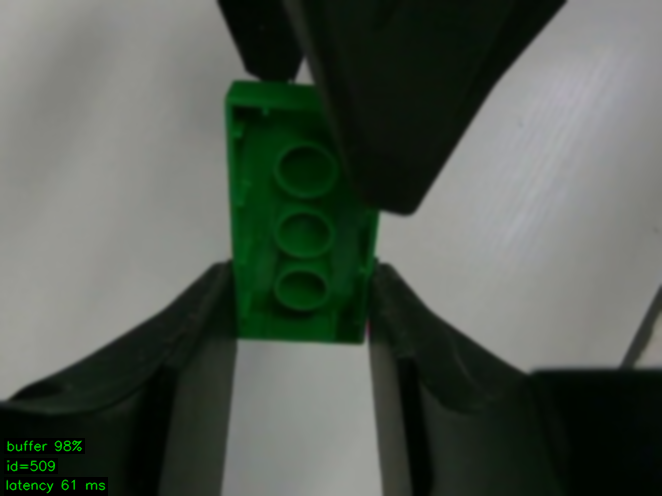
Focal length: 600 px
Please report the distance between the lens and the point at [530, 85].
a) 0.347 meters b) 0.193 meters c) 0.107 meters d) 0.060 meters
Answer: a) 0.347 meters
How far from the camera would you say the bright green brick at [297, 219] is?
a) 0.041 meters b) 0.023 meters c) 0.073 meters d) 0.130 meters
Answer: d) 0.130 meters
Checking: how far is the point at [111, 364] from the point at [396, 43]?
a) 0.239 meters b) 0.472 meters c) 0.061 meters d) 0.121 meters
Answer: c) 0.061 meters
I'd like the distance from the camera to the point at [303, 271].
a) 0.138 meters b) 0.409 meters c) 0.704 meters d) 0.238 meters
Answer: a) 0.138 meters
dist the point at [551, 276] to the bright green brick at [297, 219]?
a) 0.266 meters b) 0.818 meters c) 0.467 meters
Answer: a) 0.266 meters
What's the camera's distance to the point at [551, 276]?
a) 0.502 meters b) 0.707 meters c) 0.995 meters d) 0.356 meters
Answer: d) 0.356 meters
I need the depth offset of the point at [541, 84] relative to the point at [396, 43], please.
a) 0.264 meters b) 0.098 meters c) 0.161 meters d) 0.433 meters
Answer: a) 0.264 meters
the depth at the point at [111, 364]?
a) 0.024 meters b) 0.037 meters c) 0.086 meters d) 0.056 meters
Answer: c) 0.086 meters
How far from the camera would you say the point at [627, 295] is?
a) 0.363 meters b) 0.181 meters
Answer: a) 0.363 meters
